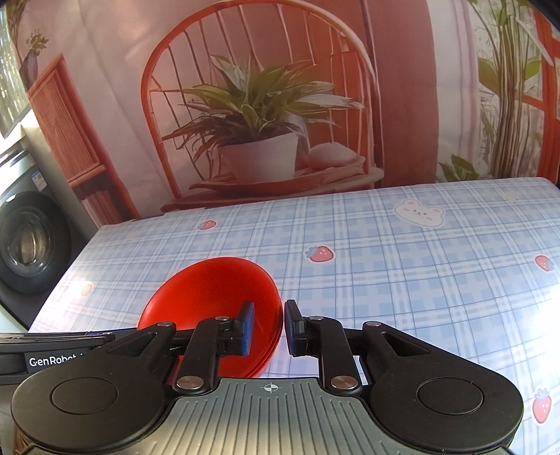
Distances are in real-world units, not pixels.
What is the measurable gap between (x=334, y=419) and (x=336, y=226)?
26.9 centimetres

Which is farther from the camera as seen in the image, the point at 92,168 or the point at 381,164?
the point at 92,168

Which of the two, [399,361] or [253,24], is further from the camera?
[253,24]

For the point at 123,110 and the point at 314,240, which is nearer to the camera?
the point at 314,240

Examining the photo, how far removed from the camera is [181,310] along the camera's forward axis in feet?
0.607

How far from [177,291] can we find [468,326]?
237mm

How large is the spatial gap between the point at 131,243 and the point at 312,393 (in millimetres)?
426

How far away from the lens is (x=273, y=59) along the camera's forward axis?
1.060ft

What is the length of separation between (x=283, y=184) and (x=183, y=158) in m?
0.195

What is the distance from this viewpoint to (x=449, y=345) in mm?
158

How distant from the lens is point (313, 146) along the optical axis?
422mm

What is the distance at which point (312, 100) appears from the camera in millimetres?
365

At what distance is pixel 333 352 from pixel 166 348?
0.052 meters

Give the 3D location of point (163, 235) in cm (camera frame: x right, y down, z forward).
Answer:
(-16.4, -1.5, 38.9)

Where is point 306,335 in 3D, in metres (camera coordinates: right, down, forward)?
(0.014, 0.034, 0.095)

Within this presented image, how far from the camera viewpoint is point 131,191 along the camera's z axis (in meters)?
0.521

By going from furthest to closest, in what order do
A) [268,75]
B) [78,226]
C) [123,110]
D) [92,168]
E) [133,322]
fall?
[78,226] > [92,168] > [123,110] > [268,75] > [133,322]

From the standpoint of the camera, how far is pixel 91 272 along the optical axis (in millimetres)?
372

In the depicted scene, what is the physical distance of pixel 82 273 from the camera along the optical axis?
37.5 cm

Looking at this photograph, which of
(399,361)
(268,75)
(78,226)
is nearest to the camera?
(399,361)

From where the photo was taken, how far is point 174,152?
1.487 ft

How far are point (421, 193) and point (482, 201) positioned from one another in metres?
0.092

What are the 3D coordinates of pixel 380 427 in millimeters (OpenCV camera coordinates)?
(23, 38, 40)
